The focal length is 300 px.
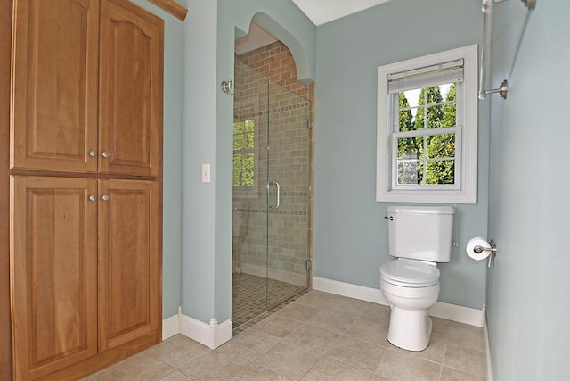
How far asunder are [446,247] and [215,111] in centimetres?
189

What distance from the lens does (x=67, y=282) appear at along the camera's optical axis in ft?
5.09

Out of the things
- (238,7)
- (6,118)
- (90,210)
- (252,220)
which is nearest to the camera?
(6,118)

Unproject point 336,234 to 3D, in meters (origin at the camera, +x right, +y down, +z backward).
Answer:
(0.49, 0.42, -2.93)

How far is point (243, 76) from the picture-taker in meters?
2.40

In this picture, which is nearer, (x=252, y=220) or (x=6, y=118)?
(x=6, y=118)

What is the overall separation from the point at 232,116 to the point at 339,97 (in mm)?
1263

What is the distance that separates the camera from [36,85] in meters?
1.44

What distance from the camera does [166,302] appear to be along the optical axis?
6.73 ft

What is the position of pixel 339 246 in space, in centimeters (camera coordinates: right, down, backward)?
(52, 54, -291)

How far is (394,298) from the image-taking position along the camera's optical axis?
1.89 m

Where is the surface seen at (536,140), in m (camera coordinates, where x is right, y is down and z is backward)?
(0.60, -0.12, -0.72)

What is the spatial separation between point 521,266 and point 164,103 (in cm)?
204

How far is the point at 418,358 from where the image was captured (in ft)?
5.99

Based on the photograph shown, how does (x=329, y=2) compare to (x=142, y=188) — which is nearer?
(x=142, y=188)

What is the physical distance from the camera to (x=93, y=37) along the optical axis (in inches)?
64.7

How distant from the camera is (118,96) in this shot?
1761mm

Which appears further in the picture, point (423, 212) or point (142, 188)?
point (423, 212)

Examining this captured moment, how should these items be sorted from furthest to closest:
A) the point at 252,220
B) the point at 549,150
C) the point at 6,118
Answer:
the point at 252,220, the point at 6,118, the point at 549,150

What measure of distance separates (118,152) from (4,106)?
1.72ft

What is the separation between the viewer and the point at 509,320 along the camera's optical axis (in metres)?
1.02

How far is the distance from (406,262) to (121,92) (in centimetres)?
220

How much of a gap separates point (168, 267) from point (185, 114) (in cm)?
105
